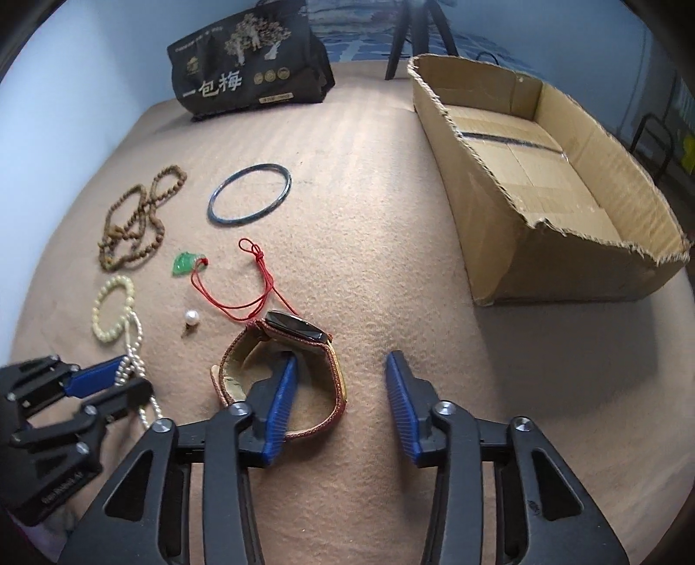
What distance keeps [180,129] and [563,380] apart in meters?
0.520

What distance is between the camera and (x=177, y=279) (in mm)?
160

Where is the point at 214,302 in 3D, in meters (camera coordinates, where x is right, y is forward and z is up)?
(-0.074, 0.143, -0.008)

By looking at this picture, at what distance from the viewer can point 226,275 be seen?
155mm

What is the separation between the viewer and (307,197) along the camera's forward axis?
7.01 inches

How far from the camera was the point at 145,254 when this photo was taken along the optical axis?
0.570 feet

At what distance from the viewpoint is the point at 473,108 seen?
22.4 centimetres

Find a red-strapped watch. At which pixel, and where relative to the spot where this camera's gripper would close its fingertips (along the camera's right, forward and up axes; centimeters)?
[300,334], offset (-1.9, -1.8, 1.7)

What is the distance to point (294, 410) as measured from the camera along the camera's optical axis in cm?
11.5

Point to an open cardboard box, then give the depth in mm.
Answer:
(542, 226), 64 mm

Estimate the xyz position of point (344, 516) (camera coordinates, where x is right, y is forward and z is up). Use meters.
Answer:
(0.001, 0.088, -0.102)

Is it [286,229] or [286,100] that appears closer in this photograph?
[286,229]

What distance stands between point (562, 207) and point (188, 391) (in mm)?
277

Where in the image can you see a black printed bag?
(252, 73)

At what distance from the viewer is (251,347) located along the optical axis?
126 mm

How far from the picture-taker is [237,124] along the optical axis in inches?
10.64

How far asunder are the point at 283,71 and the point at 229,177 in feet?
0.539

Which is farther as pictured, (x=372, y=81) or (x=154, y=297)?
(x=372, y=81)

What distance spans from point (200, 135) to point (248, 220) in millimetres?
223

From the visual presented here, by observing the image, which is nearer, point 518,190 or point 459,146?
point 459,146
